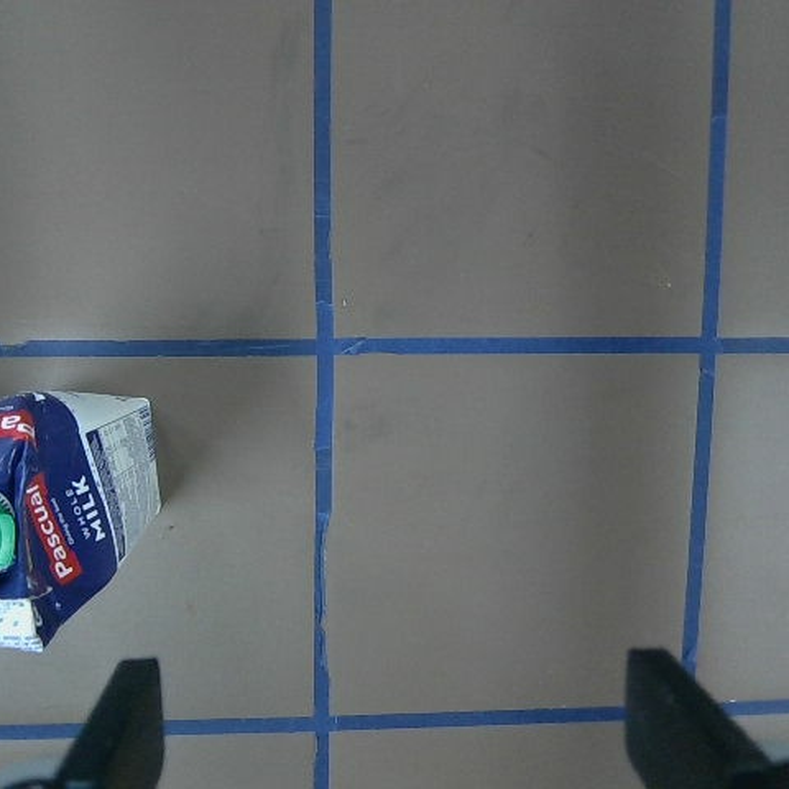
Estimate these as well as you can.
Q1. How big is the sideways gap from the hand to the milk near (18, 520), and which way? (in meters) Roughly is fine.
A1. left: 0.12 meters

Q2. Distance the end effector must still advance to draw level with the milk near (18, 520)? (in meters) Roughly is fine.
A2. about 0.11 meters

